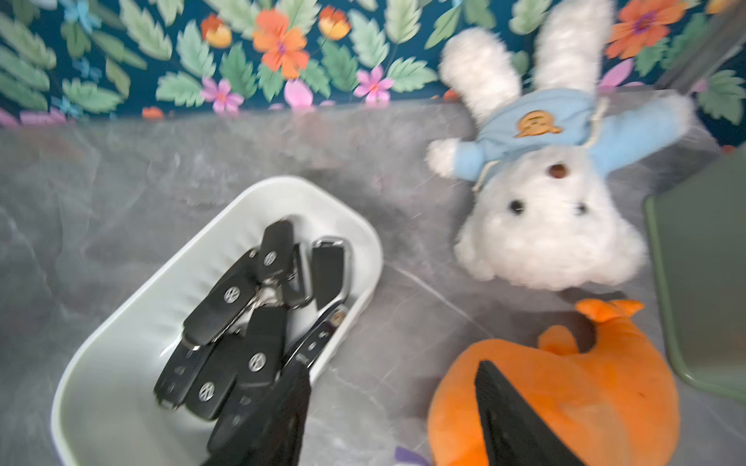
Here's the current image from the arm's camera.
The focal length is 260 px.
Distance the end effector must still advance to draw even with the car keys, in cm? Just the number. Answer: 10.9
remaining end effector advance to the orange plush toy, in cm? Just the number. Answer: 4.3
How far sideways must you move the gripper to be aligned with the car keys, in cm? Answer: left: 11.1
Which way is the orange plush toy from the fingertips, left or right, and how far, in cm? Answer: right: 11.3
